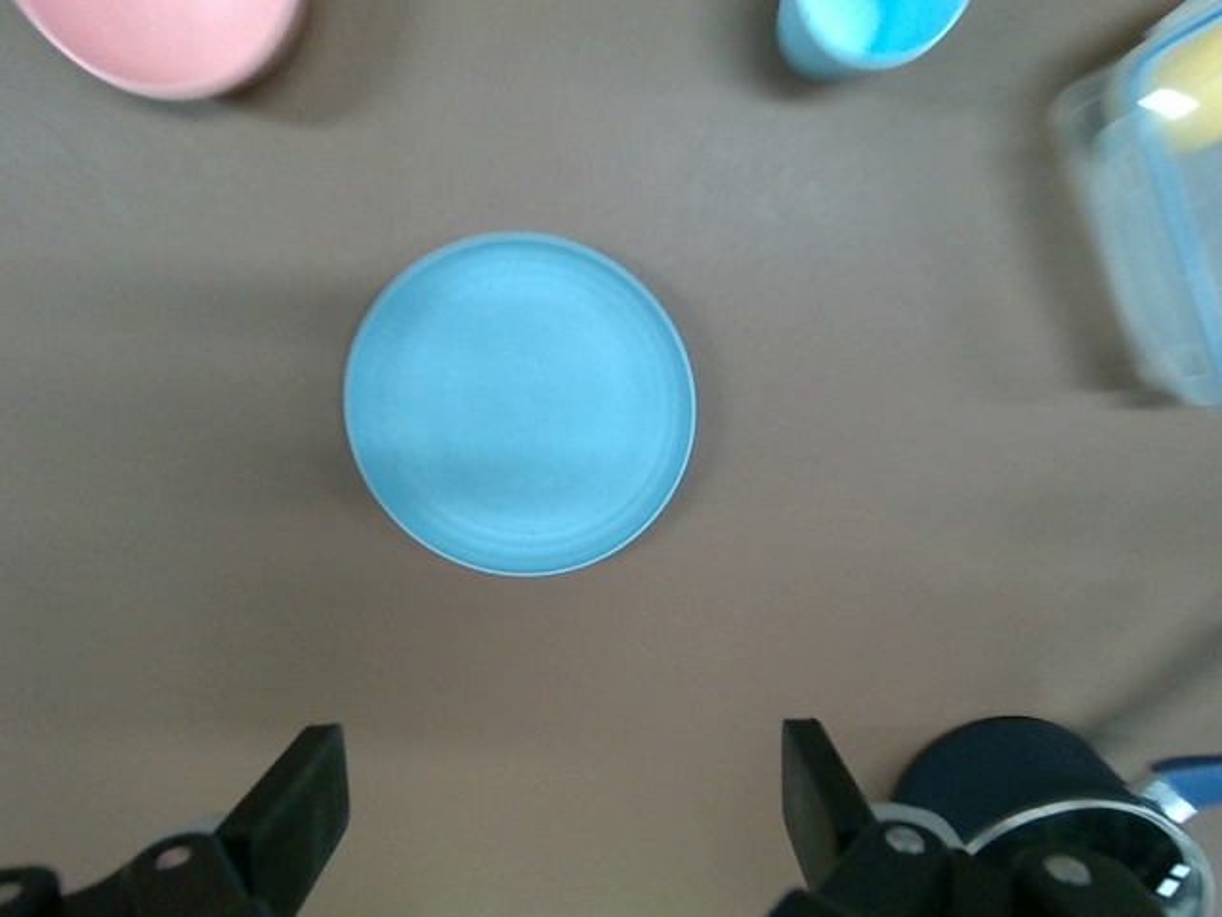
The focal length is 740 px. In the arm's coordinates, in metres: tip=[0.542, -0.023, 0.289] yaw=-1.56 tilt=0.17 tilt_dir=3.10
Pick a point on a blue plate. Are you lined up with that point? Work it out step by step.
Blue plate: pixel (520, 390)
Going straight down, the gripper lands at: (596, 424)
Offset right in the picture: about -0.045 m
Offset up in the picture: about 0.020 m
Picture right, in the arm's axes = (cos(yaw), sin(yaw)) = (cos(-1.56), sin(-1.56)) = (0.011, -1.000)
Picture up, in the arm's axes = (-sin(yaw), cos(yaw)) = (1.000, 0.011)
Move = offset right * picture right + offset up * picture up = -0.045 * (0.011, -1.000) + 0.020 * (1.000, 0.011) = (0.020, 0.045) m
Target = tip + move = (0.542, -0.023) + (0.020, 0.045) = (0.562, 0.022) m
Length of the move = sqrt(0.020^2 + 0.045^2) = 0.049 m
Lined up (within 0.02 m)? 0.049 >= 0.02, so no
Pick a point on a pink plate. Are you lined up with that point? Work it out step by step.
Pink plate: pixel (163, 48)
Going straight down, the gripper lands at: (596, 424)
Offset right in the picture: about -0.216 m
Offset up in the picture: about 0.201 m
Picture right, in the arm's axes = (cos(yaw), sin(yaw)) = (cos(-1.56), sin(-1.56)) = (0.011, -1.000)
Picture up, in the arm's axes = (-sin(yaw), cos(yaw)) = (1.000, 0.011)
Move = offset right * picture right + offset up * picture up = -0.216 * (0.011, -1.000) + 0.201 * (1.000, 0.011) = (0.199, 0.218) m
Target = tip + move = (0.542, -0.023) + (0.199, 0.218) = (0.741, 0.195) m
Length of the move = sqrt(0.199^2 + 0.218^2) = 0.295 m
Lined up (within 0.02 m)? 0.295 >= 0.02, so no
